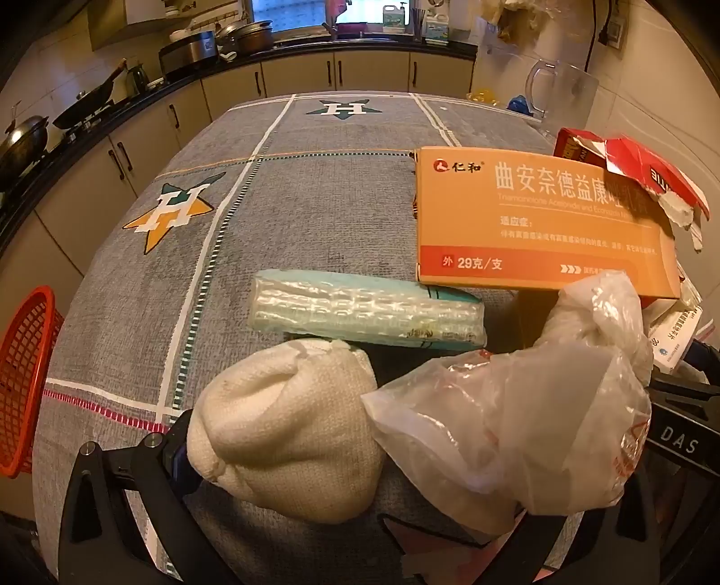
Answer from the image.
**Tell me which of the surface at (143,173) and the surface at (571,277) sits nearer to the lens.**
the surface at (571,277)

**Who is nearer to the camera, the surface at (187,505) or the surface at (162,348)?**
the surface at (187,505)

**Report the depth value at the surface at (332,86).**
107.4 cm

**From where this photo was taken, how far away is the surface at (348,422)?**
6.8 cm

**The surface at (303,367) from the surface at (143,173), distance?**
117.6 cm

